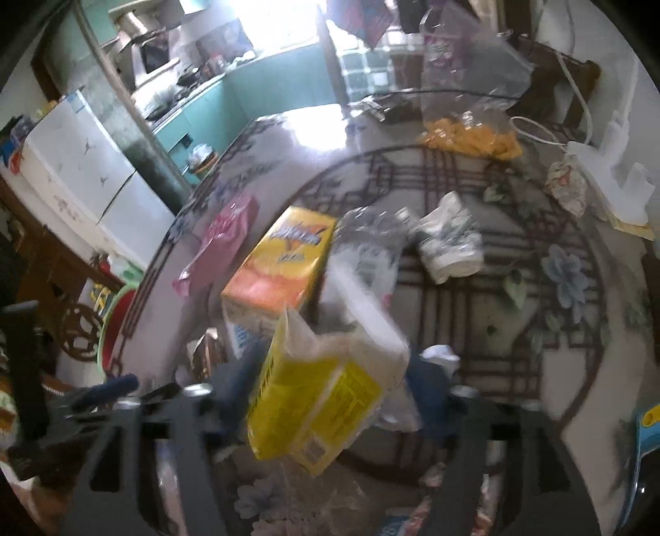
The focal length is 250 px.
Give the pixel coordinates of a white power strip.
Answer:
[611,177]

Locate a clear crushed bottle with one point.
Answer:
(371, 243)

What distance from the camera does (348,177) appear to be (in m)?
0.334

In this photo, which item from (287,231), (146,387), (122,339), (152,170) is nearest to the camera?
(287,231)

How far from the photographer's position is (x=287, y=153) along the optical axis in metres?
0.414

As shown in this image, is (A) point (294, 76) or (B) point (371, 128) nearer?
(B) point (371, 128)

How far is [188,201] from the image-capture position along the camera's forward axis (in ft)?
1.398

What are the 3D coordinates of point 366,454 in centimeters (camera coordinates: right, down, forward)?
(2.9, 14.2, 16.6)

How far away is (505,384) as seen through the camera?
16.3 centimetres

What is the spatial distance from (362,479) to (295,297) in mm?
158

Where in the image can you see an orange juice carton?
(281,264)

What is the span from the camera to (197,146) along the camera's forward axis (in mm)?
1640

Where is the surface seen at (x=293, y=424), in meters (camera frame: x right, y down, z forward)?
(-0.017, 0.066, 0.099)

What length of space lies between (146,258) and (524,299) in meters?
1.957

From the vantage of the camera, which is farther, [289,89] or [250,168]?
[289,89]

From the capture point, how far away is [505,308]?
0.641 feet

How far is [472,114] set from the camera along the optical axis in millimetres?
264

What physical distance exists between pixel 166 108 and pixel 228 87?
0.863 metres

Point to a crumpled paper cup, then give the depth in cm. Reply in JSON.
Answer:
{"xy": [450, 243], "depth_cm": 19.7}

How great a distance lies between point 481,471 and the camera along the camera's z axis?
1.64 inches

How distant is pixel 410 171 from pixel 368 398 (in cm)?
31.0

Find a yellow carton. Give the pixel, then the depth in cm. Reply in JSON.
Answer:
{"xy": [318, 396], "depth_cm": 9.3}
